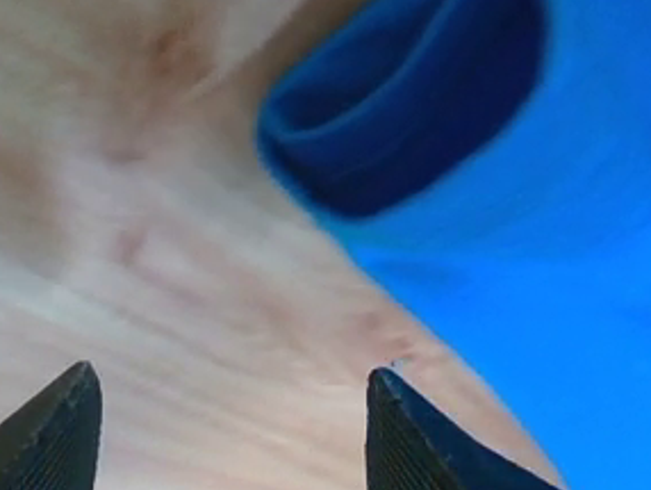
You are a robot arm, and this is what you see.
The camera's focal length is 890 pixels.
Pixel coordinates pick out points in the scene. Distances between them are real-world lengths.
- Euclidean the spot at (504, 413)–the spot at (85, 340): 12 cm
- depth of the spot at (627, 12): 17 cm
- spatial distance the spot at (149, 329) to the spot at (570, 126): 9 cm
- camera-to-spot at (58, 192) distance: 15 cm
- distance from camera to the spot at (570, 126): 17 cm
